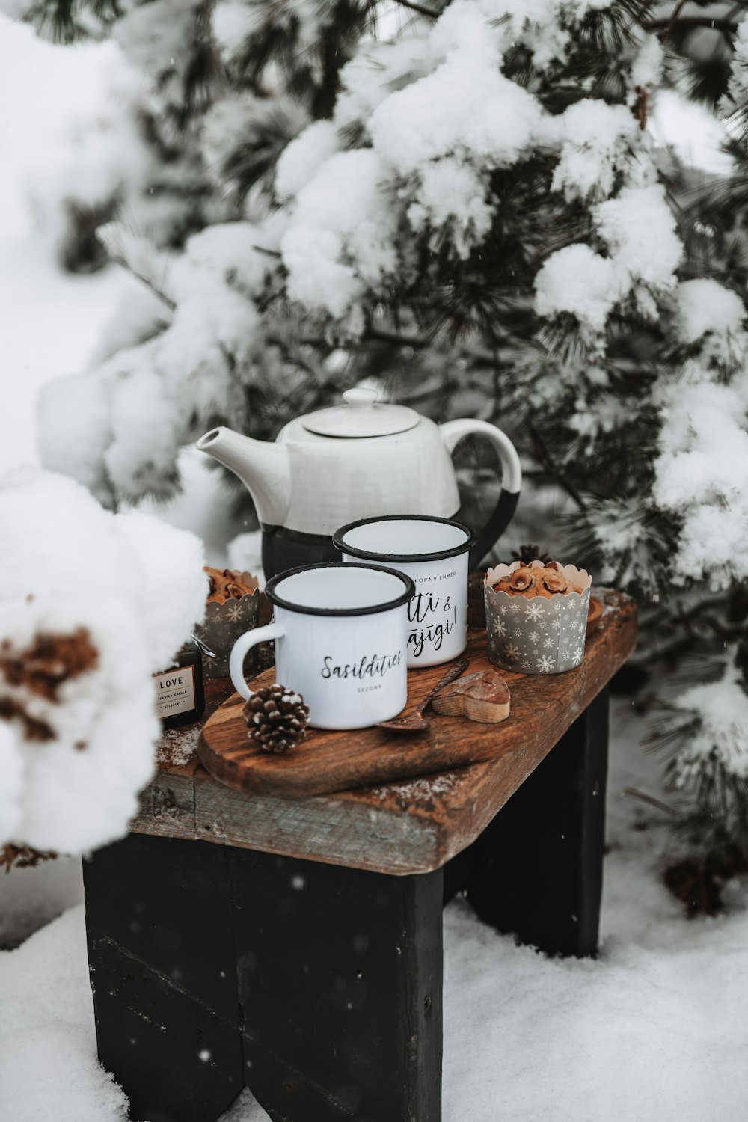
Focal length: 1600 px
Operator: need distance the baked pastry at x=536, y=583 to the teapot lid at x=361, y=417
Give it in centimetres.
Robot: Best guess: 19.3 centimetres.
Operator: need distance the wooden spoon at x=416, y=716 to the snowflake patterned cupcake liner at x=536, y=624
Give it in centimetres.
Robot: Best guess: 11.8 centimetres.
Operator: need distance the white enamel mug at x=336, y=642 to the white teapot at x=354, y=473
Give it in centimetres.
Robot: Best guess: 20.2 centimetres.
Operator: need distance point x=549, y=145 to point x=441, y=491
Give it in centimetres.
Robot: Best guess: 28.2 centimetres.
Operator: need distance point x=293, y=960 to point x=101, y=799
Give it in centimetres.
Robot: Best guess: 23.5 centimetres.
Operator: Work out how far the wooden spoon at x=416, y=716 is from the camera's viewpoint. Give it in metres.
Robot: It's about 0.979 metres away.
